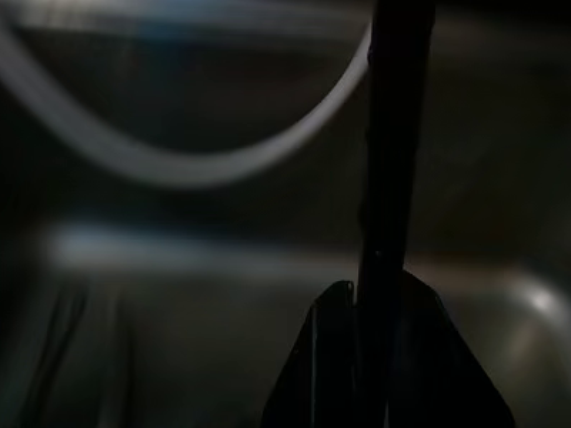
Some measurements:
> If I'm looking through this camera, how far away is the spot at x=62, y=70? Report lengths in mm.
Around 345 mm
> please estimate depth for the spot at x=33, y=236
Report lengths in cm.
Around 41.5 cm
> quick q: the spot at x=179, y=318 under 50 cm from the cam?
Yes
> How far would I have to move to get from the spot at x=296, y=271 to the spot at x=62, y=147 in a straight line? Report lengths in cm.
Around 17.9 cm
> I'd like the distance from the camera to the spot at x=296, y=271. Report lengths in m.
Around 0.427 m
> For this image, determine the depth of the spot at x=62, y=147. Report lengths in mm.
Around 370 mm
